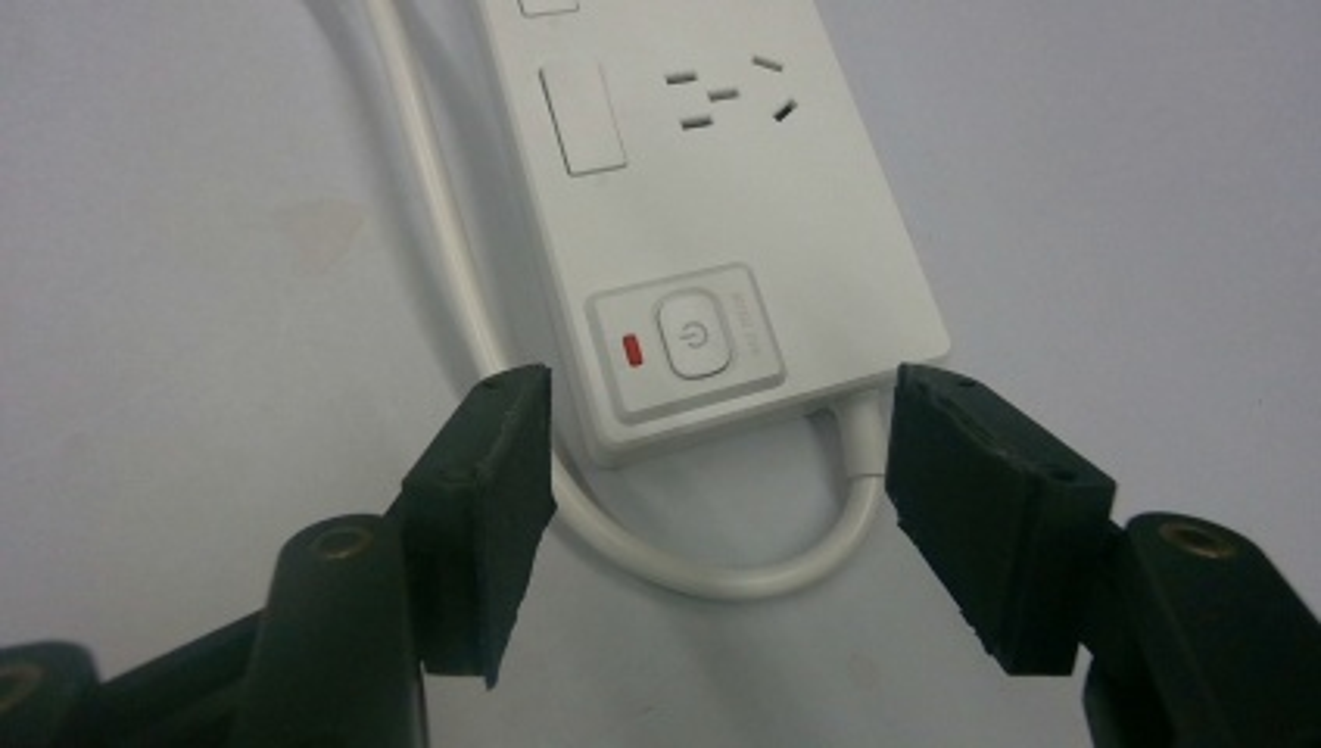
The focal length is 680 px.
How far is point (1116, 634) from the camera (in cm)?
6.6
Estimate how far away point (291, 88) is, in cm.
17.4
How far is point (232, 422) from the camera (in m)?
0.151
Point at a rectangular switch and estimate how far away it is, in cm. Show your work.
Pixel: (571, 76)
Edge pixels: (554, 123), (608, 108)
Span in the image = sqrt((608 - 554)**2 + (123 - 108)**2) = 56 px
Actual span ~ 1.3 cm
Distance from the camera = focal length * actual span / span in the image = 680 * 1.3 / 56 = 15.8 cm
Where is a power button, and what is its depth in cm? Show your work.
Pixel: (690, 319)
Edge pixels: (684, 295), (704, 376)
Span in the image = sqrt((704 - 684)**2 + (376 - 295)**2) = 83 px
Actual span ~ 1.9 cm
Distance from the camera = focal length * actual span / span in the image = 680 * 1.9 / 83 = 15.6 cm
